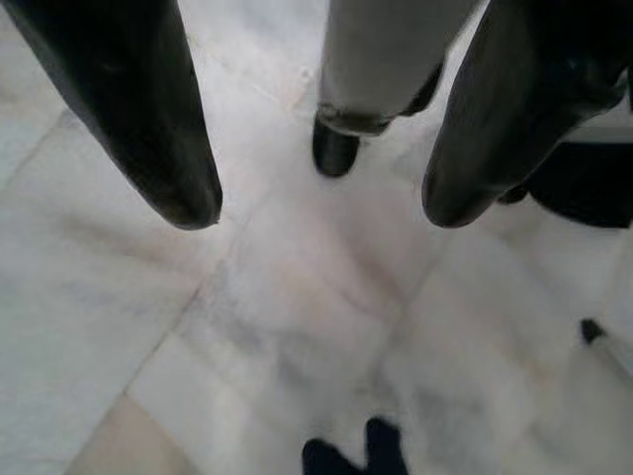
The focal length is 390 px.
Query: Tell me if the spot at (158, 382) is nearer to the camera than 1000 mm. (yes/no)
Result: yes
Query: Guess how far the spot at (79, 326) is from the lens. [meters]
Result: 0.551 m
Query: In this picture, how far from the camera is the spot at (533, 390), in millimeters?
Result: 595 mm
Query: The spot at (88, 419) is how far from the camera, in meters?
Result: 0.545 m
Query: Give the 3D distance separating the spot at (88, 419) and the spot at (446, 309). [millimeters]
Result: 537 mm
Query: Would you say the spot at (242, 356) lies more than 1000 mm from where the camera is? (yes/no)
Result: no
